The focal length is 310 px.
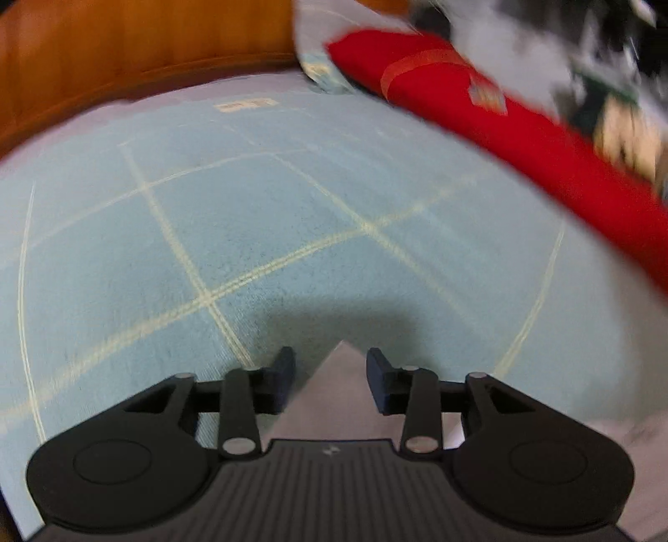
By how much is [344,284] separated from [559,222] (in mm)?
416

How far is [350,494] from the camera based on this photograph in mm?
47

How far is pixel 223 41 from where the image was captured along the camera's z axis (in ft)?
1.91

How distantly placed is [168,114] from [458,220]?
0.43m

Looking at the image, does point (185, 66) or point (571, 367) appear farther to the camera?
point (185, 66)

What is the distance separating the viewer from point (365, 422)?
152 mm

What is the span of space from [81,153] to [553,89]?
2289mm

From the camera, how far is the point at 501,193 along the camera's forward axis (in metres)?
0.40

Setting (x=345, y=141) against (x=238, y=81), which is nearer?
(x=345, y=141)

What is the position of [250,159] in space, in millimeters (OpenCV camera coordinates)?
(-86, -134, 308)

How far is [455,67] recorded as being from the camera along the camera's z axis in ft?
1.75

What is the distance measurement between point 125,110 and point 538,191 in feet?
2.37

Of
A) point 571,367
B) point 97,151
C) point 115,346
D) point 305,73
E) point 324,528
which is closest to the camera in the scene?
point 324,528

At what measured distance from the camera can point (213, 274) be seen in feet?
0.65

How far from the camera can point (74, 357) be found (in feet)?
0.45

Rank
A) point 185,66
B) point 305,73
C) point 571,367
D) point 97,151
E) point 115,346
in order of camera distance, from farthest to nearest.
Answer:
1. point 305,73
2. point 185,66
3. point 97,151
4. point 571,367
5. point 115,346

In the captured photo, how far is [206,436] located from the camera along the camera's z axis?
125 millimetres

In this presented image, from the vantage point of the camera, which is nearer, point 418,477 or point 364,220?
point 418,477

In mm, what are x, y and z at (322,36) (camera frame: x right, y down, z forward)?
(-20, -663, 643)

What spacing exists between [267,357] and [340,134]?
345 mm

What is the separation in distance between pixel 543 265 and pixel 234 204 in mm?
331

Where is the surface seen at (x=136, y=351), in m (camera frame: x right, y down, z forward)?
(-0.111, 0.038, 0.151)

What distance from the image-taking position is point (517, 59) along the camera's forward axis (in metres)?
1.38
